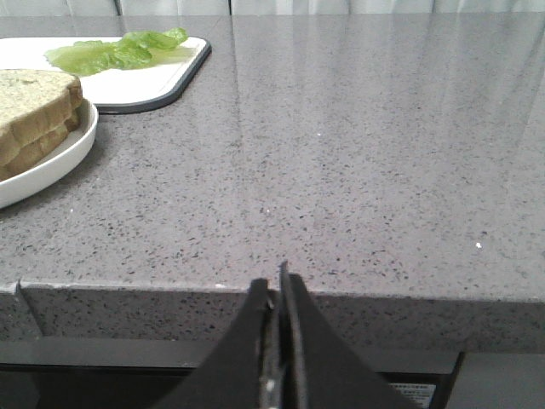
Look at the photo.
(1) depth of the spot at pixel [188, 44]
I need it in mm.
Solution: That's 538 millimetres.
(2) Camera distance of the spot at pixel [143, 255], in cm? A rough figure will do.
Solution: It's roughly 22 centimetres from the lens.
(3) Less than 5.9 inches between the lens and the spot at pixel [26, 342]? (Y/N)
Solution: N.
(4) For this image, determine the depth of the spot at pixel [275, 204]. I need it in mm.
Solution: Estimated at 251 millimetres.
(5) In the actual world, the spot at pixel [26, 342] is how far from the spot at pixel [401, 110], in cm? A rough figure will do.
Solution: Approximately 32 centimetres.
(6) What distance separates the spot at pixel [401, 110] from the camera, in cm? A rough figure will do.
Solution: About 37 centimetres from the camera.
